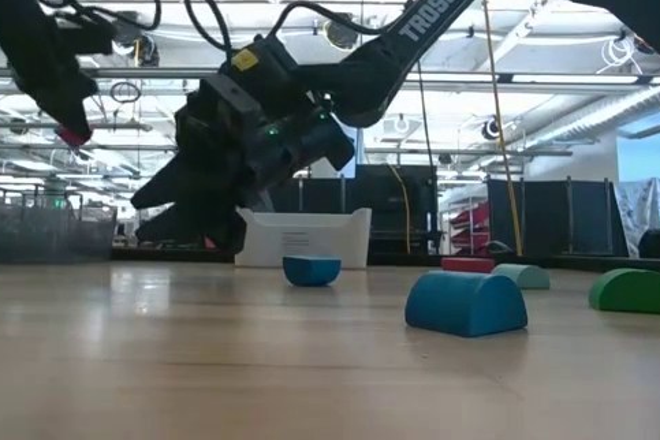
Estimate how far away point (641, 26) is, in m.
0.41
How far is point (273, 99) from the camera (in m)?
0.43
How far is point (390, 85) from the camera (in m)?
0.41
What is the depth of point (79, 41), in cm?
49.4
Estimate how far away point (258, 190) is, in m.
0.40
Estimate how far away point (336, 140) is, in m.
0.44
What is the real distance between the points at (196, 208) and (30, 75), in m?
0.25
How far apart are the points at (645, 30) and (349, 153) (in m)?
0.30
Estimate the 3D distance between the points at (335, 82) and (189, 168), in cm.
15.6
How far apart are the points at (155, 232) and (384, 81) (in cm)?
24.4
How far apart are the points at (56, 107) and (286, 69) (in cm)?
23.2
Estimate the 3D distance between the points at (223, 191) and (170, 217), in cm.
5.3
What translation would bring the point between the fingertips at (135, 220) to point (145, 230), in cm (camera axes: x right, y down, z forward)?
0.2, 0.9, 1.7
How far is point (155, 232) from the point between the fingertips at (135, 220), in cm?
2.2
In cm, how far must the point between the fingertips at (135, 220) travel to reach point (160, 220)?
2.9
